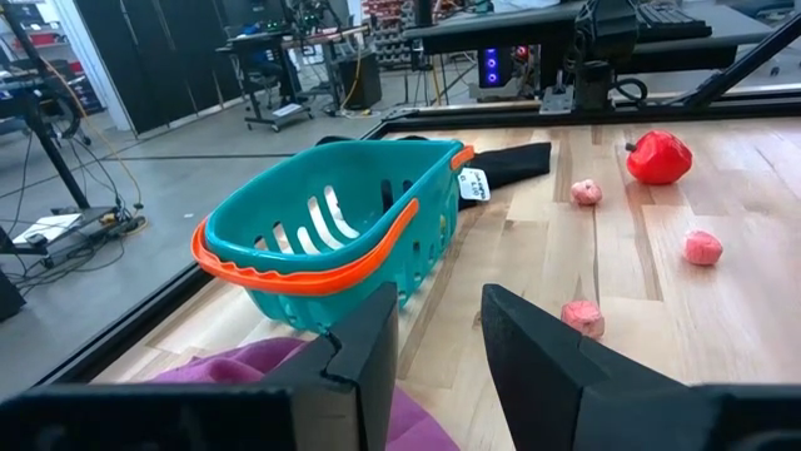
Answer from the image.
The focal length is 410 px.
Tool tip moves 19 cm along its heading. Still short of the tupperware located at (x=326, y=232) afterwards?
yes
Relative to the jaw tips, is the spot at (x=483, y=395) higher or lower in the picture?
Lower.
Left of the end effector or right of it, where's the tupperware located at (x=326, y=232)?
Left.
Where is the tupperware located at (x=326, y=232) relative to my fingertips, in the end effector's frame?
Left 9.2 cm, then down 9.0 cm, then forward 29.5 cm.
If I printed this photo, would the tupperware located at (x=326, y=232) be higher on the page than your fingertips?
Yes.
